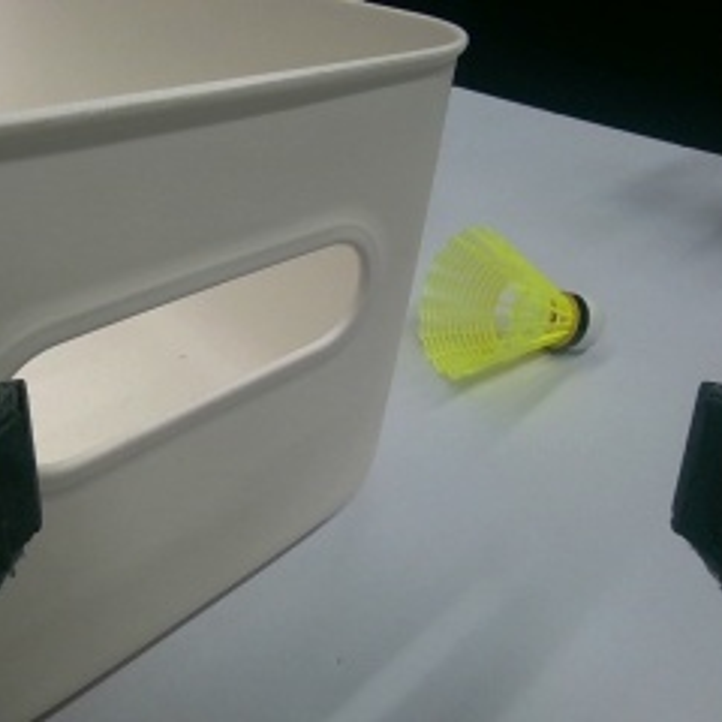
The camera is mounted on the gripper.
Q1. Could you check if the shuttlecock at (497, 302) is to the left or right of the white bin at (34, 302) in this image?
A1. Right

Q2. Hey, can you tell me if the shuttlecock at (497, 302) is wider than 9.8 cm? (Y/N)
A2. N

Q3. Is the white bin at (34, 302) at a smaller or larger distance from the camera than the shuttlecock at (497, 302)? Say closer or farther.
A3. Closer

